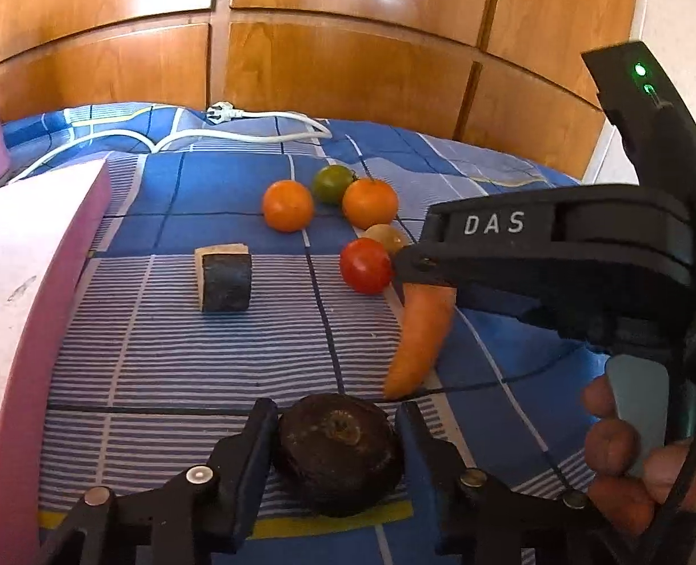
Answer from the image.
What is the distance between the camera and pixel (376, 313)?
18.0 centimetres.
Distance, the dark round fruit at (338, 453) to pixel (348, 107)?
49.1 centimetres.
Would you say pixel (114, 502) is behind the dark round fruit at (338, 453), depth-wise, from the camera's view? True or false?
False.
